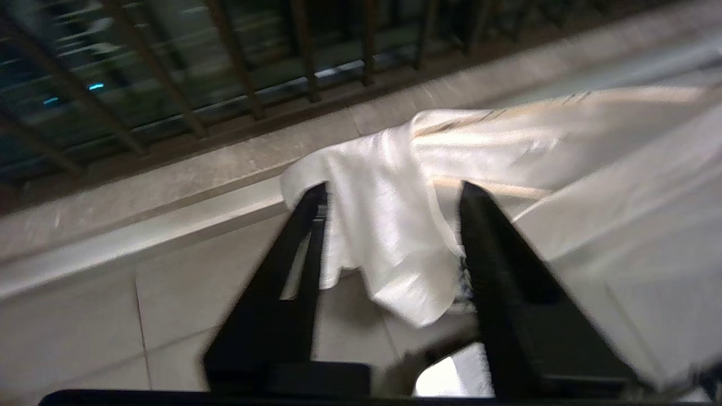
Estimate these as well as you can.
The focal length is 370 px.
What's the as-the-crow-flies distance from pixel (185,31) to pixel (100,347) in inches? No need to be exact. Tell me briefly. approx 32 inches
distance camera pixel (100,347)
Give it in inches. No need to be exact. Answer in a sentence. It's 36 inches away.
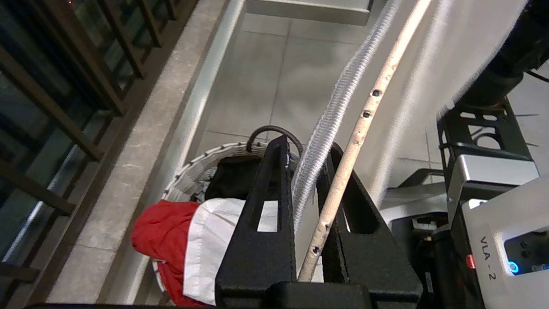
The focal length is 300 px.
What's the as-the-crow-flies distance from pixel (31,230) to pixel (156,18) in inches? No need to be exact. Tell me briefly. approx 26 inches
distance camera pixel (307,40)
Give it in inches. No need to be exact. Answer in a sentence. It's 57 inches away.
